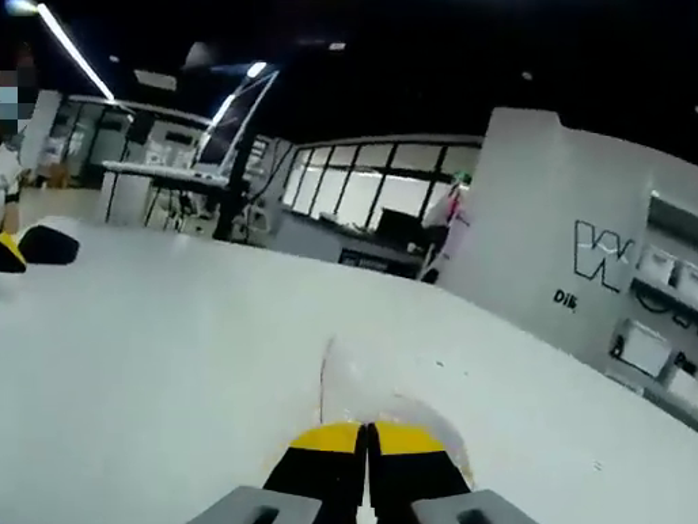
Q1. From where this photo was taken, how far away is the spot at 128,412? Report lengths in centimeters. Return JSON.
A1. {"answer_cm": 10.8}

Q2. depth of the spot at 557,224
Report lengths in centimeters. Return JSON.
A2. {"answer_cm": 205.3}

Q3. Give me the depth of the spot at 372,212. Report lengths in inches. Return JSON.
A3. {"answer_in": 182.5}

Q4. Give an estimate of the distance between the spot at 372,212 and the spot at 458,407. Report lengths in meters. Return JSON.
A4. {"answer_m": 4.514}

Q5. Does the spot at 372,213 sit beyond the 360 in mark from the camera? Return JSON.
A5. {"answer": false}

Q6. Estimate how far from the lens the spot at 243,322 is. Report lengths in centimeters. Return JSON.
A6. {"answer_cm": 27.4}

